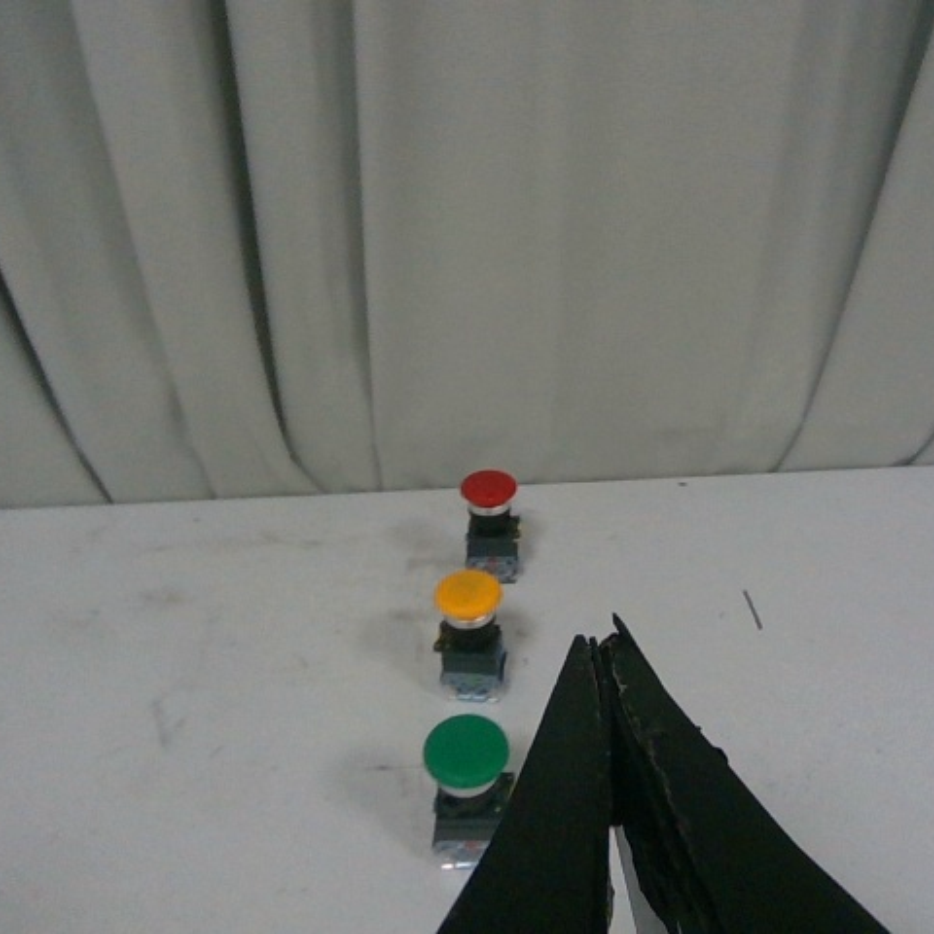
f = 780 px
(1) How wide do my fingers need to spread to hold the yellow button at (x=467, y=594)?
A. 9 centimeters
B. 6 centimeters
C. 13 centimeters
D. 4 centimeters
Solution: D. 4 centimeters
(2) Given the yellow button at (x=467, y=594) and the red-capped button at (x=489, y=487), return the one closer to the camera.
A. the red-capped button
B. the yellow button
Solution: B. the yellow button
